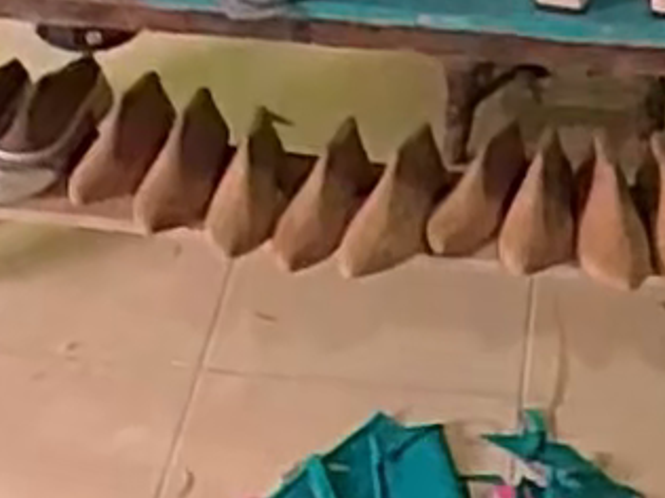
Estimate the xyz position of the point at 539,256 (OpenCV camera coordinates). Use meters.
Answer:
(0.227, 0.008, 1.582)

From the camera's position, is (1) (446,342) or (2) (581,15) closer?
(2) (581,15)

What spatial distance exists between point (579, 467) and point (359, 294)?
38.4 centimetres

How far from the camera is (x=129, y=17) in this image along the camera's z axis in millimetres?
1315

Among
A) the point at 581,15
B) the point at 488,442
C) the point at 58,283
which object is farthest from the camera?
the point at 58,283

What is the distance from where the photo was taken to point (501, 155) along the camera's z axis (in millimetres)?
1640

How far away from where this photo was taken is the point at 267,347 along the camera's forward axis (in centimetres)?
183.1

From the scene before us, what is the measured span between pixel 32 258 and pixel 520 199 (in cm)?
70.7

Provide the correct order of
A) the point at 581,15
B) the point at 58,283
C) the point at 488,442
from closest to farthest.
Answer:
the point at 581,15, the point at 488,442, the point at 58,283

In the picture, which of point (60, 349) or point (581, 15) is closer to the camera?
point (581, 15)

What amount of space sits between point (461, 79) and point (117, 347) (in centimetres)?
63.1

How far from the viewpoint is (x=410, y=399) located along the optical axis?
1.773 meters

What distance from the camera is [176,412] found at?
5.567ft

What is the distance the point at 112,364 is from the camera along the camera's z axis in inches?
68.86

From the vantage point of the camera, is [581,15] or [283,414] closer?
[581,15]

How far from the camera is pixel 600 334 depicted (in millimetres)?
1746

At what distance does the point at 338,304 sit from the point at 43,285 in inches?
15.02

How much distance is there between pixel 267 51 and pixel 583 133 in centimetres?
46.0

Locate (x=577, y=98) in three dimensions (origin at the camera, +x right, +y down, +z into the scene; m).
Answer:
(0.339, -0.209, 2.005)

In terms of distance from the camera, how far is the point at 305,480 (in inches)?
65.03

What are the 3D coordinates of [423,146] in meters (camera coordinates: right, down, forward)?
(0.106, -0.118, 1.686)

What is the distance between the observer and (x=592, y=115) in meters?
2.019

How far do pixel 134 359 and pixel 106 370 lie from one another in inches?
1.36
